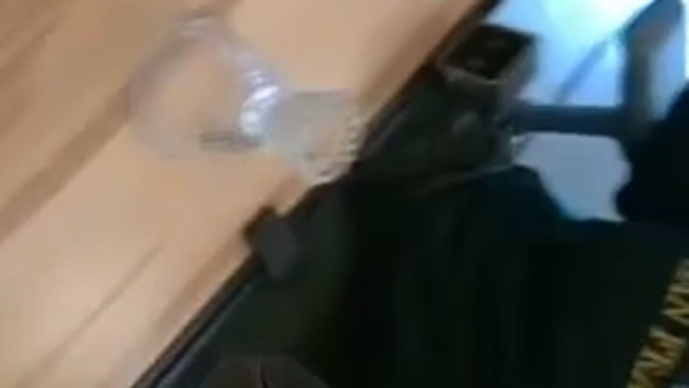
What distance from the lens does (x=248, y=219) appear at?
1.521 feet

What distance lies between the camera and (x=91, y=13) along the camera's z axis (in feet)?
1.11

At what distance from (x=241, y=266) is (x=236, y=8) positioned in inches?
6.04

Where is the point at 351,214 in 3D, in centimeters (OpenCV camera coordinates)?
(0.2, 1.4, 53.7)

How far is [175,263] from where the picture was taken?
42.9cm

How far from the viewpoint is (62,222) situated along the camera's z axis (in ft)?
1.18

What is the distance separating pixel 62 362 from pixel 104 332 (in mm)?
28

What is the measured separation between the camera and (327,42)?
1.525ft

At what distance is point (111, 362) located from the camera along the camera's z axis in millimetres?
416

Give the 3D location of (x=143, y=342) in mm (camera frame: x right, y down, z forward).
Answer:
(-113, 83, 430)

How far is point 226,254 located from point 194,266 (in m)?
0.02

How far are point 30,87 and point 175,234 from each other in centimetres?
12.5

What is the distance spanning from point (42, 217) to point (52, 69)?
0.226 feet

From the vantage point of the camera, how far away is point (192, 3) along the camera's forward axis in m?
0.38

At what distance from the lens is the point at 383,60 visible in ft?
1.68

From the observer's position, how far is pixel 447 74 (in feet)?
1.73

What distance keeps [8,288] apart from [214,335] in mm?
151

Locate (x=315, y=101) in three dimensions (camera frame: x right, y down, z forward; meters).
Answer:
(-0.014, -0.037, 0.333)
